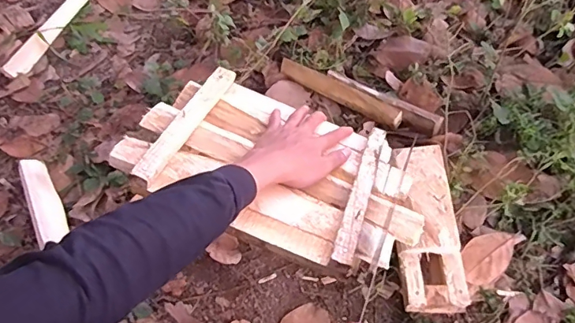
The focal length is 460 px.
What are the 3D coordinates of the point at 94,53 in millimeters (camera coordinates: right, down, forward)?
(-424, -235, 1010)

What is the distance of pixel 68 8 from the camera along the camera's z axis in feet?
3.454

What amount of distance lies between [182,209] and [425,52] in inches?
26.33

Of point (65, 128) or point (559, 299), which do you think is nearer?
point (559, 299)

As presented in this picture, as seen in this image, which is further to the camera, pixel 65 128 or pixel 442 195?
pixel 65 128

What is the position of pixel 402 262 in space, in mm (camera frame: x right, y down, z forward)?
(180, 159, 730)

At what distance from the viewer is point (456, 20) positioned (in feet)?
3.256

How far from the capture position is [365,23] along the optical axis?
100.2 cm

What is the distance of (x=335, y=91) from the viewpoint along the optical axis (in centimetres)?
91.9

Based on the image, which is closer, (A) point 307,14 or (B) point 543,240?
(B) point 543,240

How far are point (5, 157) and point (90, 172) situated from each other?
191 mm

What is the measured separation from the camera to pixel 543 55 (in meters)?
0.955

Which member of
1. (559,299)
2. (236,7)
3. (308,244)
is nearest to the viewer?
(308,244)

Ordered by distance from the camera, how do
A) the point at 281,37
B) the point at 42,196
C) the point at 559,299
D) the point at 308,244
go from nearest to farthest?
the point at 308,244 → the point at 559,299 → the point at 42,196 → the point at 281,37

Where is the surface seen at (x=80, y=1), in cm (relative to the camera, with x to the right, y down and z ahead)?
(-48.2, -37.2, 107.2)

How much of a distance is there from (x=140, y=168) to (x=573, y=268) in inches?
26.66

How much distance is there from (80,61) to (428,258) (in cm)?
81.4

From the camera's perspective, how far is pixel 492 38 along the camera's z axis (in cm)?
96.1

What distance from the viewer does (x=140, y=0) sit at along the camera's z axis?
43.46 inches

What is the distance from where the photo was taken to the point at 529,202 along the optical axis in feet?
2.587

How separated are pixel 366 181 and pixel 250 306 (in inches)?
12.61

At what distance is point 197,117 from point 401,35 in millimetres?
540

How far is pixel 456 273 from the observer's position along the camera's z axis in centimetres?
70.6
